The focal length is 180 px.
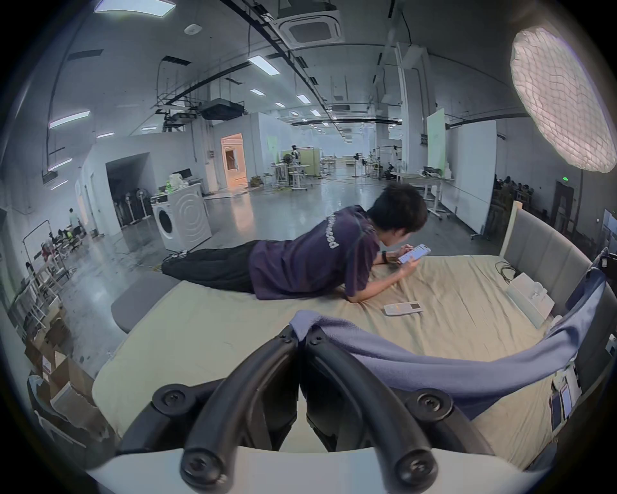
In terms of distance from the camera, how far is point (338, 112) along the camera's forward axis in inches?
217.12

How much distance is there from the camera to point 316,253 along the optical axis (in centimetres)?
63.8

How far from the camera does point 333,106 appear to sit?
541.8 centimetres

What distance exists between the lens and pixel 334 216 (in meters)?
0.70

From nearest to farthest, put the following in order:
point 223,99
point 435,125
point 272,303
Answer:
point 272,303 → point 435,125 → point 223,99

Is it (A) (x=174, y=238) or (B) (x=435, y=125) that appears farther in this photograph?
(B) (x=435, y=125)

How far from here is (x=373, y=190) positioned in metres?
4.71

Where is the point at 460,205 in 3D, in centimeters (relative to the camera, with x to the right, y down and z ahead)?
(281.1, -77.5, 255.1)

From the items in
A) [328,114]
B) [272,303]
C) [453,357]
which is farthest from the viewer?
[328,114]

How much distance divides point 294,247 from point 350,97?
723.8 cm

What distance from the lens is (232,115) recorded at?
5.25 meters

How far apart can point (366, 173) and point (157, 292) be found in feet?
21.16

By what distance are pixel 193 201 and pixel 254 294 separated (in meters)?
2.06

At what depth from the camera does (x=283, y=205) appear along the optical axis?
3.87 m

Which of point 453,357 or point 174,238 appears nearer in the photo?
point 453,357

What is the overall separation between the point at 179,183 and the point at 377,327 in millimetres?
2775

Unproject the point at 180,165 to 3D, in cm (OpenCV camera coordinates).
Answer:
(-480.7, -310.3, 531.7)

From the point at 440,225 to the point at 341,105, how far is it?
5.78 m

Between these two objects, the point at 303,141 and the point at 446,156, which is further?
the point at 303,141

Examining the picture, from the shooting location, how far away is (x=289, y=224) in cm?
284.6

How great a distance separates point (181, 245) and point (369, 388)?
2.58 metres

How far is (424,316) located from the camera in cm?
54.1

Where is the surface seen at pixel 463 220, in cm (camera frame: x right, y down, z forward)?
(276.7, -49.7, 247.6)
